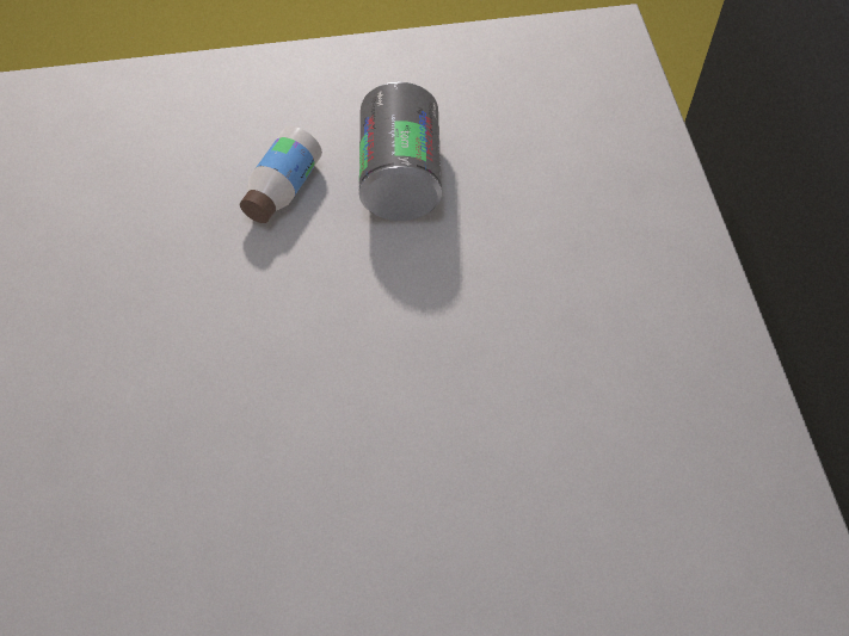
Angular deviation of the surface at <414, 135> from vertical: 67°
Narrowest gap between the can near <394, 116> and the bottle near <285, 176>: 38 mm
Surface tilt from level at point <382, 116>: 24°
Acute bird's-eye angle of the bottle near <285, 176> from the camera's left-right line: 65°
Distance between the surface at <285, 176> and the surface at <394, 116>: 112 mm
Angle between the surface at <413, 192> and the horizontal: 90°
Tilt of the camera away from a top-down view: 32°
